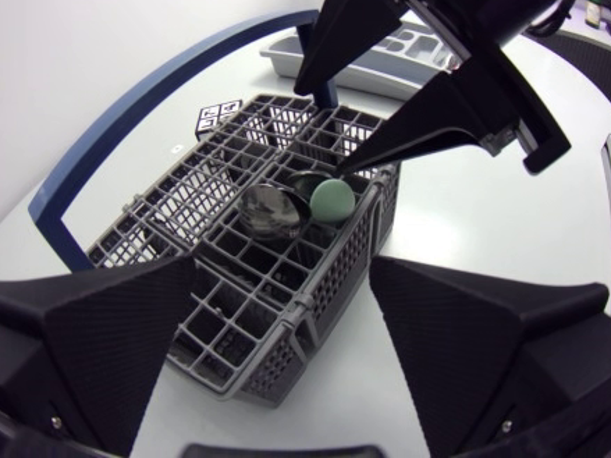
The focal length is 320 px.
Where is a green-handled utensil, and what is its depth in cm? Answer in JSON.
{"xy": [331, 201], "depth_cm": 16.2}
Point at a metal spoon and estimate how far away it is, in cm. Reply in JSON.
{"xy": [272, 210], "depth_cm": 16.0}
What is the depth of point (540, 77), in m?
0.45
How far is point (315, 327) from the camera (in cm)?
18.7
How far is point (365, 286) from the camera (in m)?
0.27
